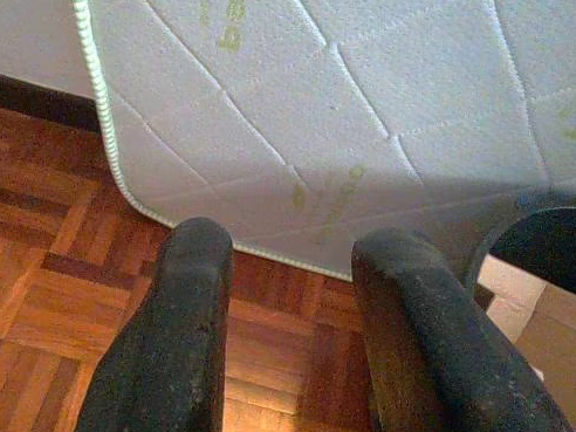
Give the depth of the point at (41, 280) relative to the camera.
The range from the camera to the point at (41, 280) is 59.2 cm.
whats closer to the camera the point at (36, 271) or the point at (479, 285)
Of the point at (479, 285) and the point at (36, 271), the one nearer the lens is the point at (479, 285).
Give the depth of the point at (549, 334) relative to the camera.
Measured from the camera, the point at (549, 334) is 46.9 cm away.
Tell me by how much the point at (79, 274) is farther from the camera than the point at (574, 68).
The extra depth of the point at (79, 274) over the point at (574, 68) is 26.8 cm.
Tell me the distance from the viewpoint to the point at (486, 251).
Seen from the camera, the point at (486, 251) lies at a depth of 40.9 cm.
